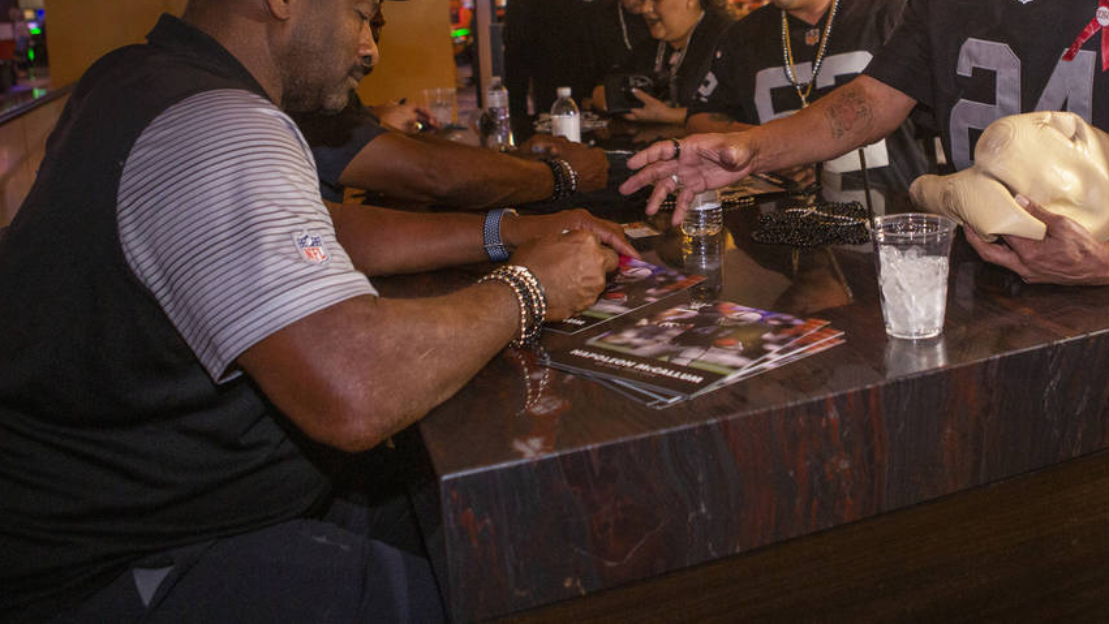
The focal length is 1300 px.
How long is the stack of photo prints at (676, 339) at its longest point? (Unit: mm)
298 mm
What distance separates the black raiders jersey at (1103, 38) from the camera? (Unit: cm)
162.3 cm
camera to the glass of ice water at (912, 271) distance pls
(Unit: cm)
127.7 cm
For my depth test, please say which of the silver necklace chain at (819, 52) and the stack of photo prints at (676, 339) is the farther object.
the silver necklace chain
